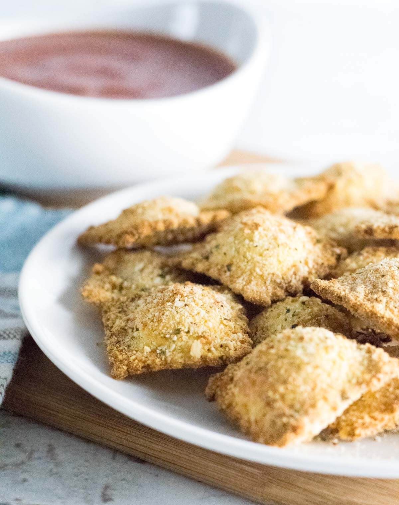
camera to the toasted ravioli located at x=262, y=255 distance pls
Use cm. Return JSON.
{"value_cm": 33.2}
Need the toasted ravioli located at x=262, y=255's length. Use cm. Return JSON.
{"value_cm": 6.0}
